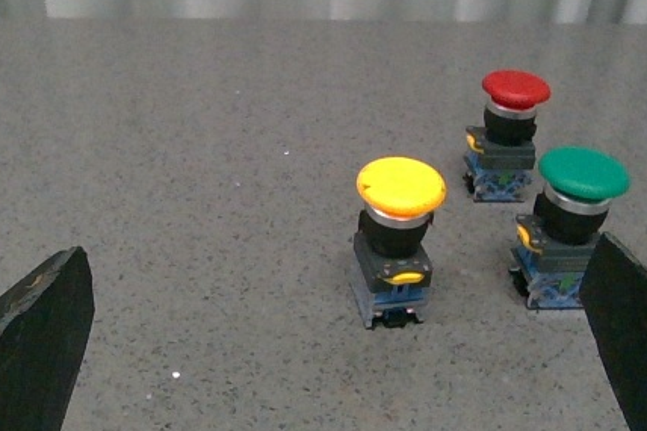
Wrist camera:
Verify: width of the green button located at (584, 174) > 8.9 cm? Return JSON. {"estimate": false}
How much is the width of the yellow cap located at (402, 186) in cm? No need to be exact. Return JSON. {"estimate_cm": 4}
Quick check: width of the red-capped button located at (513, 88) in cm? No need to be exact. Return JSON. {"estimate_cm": 4}
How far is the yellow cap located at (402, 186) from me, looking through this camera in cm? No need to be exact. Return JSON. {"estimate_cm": 27}
